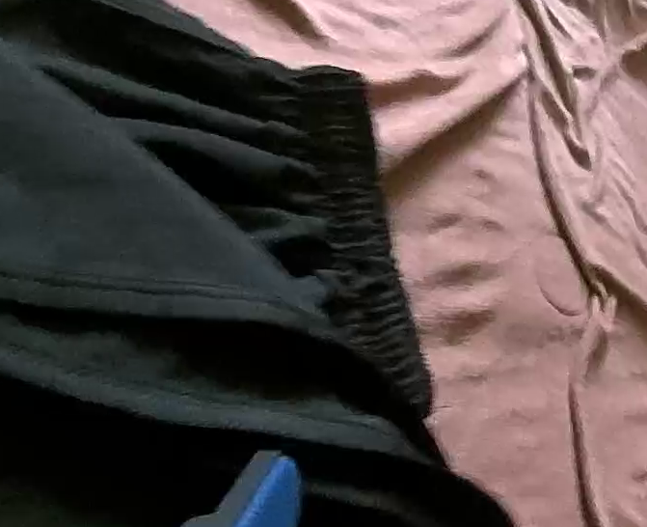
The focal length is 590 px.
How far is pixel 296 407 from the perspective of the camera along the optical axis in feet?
0.475

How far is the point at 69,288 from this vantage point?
0.134m

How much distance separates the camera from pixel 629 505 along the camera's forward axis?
0.953ft

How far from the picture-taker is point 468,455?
0.243 metres

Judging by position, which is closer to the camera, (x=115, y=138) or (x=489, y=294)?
(x=115, y=138)

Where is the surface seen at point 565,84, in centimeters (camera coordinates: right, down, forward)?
(16.1, -12.6, 37.3)

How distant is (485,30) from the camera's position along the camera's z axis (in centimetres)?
34.3

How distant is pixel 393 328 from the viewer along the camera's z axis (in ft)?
0.610

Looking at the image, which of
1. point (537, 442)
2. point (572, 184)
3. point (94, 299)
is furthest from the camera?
point (572, 184)

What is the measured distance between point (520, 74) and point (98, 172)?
0.928 feet

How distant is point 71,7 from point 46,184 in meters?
0.070

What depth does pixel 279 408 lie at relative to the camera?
5.53 inches

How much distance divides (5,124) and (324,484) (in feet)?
0.405

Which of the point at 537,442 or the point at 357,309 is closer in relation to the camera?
the point at 357,309

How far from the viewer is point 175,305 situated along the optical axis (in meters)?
0.138

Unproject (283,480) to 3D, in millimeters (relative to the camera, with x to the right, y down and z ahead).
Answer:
(-9, 40, 108)

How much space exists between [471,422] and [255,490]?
0.559 feet
